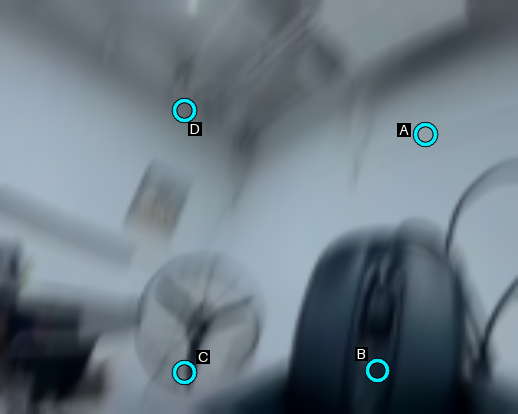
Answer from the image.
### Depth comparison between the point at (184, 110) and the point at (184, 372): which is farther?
the point at (184, 110)

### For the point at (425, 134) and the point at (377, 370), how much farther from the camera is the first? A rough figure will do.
1.2 meters

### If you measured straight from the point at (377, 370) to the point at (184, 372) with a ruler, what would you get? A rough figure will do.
2.0 meters

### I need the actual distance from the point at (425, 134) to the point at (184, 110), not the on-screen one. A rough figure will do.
2.4 meters

